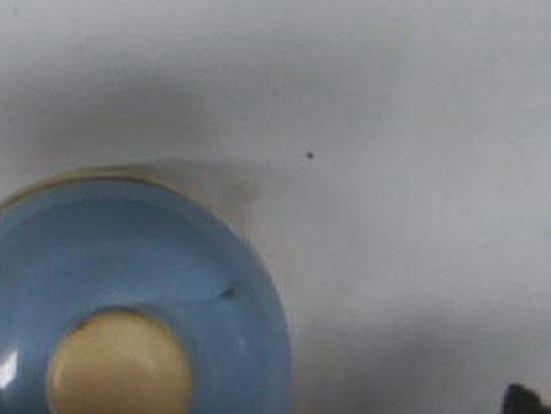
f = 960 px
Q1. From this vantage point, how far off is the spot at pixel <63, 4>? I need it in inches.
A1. 7.0

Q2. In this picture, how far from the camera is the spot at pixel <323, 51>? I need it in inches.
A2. 7.5

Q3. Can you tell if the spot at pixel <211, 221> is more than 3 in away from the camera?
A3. yes

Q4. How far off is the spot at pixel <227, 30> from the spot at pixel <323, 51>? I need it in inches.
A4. 0.8

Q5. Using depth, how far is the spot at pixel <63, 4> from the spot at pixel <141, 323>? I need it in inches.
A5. 2.9

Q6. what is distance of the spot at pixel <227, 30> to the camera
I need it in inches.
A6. 7.3

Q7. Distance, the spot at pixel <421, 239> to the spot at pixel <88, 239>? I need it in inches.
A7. 3.0

